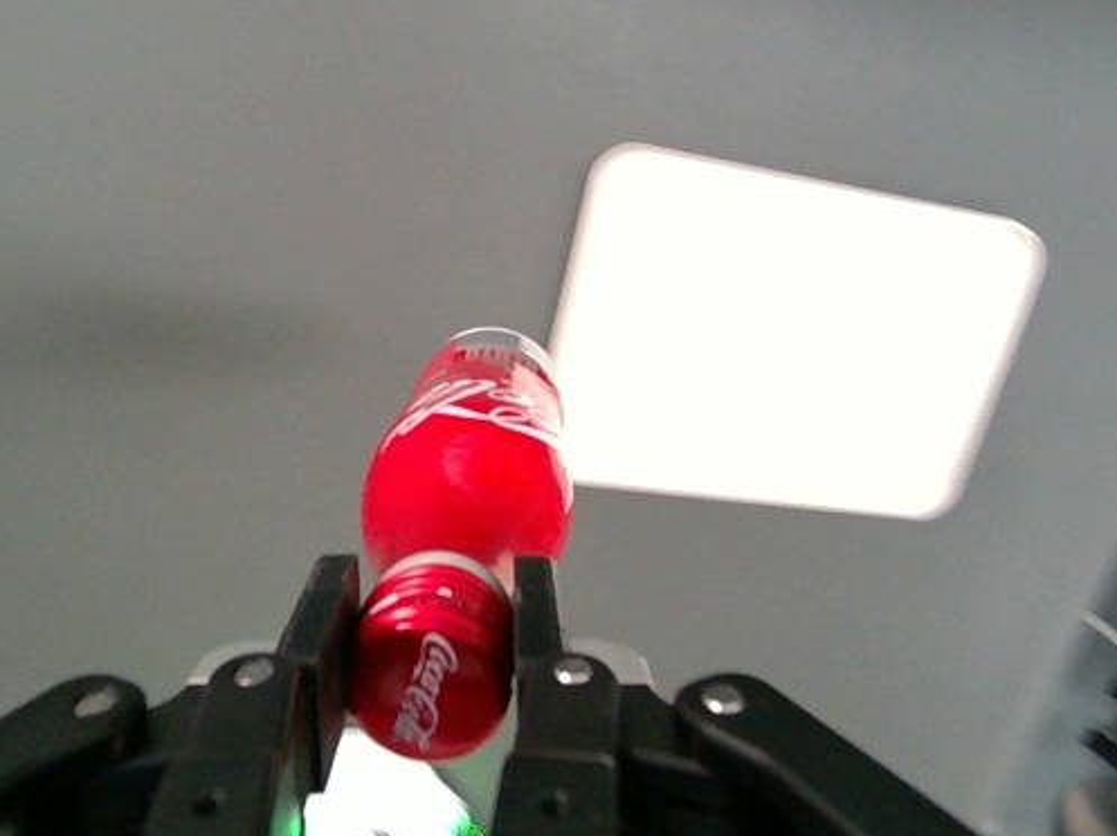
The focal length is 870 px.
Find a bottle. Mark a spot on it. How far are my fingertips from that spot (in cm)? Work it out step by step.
Where the fingertips would meet: pixel (423, 604), depth ≈ 15.5 cm
Bottle: pixel (470, 486), depth ≈ 18.6 cm
Ahead = object depth - fingertip depth = 18.6 - 15.5 = 3.1 cm
Right of the fingertips ≈ 0.8 cm
Down from the fingertips ≈ -1.5 cm
Distance = √(ahead² + right² + down²) = √(3.1² + 0.8² + (-1.5)²) = 3.5 cm
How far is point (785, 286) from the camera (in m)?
0.619
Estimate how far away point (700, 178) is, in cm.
58.7
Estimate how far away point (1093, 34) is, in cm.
59.9
